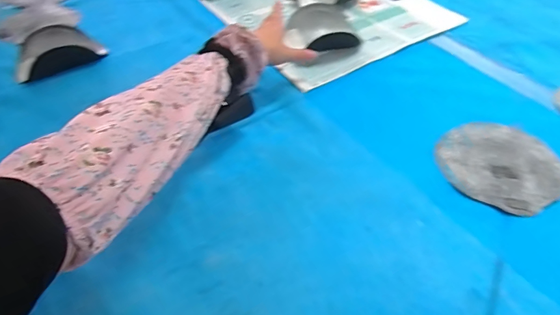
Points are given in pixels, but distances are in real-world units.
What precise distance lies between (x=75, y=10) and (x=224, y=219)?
685 millimetres

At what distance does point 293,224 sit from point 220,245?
3.25 inches

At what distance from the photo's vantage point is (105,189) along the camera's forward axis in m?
0.277

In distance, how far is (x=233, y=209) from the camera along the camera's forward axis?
444 millimetres

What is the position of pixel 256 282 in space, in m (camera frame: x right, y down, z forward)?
(-0.024, 0.126, 0.380)

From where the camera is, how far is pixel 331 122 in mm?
536

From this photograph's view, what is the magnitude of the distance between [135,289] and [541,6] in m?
0.885

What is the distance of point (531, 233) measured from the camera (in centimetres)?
40.4

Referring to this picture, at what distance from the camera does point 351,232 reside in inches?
16.22

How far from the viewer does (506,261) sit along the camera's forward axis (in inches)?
15.18

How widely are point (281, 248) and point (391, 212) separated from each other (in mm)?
133

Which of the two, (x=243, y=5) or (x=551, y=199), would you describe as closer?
(x=551, y=199)

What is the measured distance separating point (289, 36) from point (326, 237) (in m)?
0.402

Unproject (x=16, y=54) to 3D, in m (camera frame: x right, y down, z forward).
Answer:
(-0.481, -0.188, 0.689)

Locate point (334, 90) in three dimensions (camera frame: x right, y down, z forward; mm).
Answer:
(85, -104, 582)

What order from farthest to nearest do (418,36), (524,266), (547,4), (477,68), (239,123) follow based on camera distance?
(547,4) > (418,36) > (477,68) > (239,123) > (524,266)

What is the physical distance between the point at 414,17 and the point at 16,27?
796mm

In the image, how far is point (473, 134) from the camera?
1.662ft

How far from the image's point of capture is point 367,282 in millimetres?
376

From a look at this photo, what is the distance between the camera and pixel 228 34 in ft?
1.504

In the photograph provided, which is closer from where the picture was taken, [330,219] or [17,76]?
[330,219]

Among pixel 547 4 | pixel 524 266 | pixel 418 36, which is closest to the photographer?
pixel 524 266

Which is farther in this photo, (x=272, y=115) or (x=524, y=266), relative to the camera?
(x=272, y=115)
